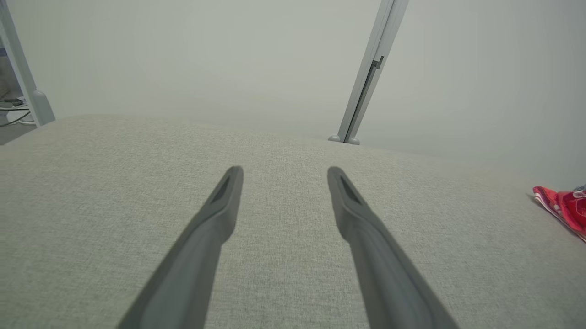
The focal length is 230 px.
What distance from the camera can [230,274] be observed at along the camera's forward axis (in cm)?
19.2

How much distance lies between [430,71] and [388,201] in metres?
0.537

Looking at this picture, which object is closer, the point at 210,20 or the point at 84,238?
the point at 84,238

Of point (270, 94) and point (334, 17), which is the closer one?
point (334, 17)

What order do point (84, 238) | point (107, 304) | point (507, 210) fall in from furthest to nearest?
point (507, 210) > point (84, 238) > point (107, 304)

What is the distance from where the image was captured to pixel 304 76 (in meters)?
0.655

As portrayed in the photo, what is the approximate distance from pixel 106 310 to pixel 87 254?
0.189 ft

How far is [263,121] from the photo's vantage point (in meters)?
0.736

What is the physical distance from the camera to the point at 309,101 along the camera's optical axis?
697 mm

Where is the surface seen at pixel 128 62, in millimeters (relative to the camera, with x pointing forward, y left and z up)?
(644, 474, 279)

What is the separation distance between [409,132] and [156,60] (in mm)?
820

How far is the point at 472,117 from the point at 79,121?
40.28 inches

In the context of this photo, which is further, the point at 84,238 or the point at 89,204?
the point at 89,204

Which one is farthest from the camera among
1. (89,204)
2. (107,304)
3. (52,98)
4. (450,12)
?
(52,98)

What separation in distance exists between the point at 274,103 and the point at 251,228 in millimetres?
528

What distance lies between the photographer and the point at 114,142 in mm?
332

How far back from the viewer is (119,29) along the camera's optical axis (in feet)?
1.951

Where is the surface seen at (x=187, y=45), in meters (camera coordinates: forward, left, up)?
(0.614, 0.285, 0.312)

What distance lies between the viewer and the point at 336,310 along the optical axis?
0.183 m

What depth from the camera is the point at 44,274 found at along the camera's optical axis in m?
0.169

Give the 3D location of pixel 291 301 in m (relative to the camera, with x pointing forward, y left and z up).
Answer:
(0.183, 0.000, -0.118)

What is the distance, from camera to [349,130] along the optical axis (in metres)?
0.765

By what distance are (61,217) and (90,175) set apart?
0.067 metres
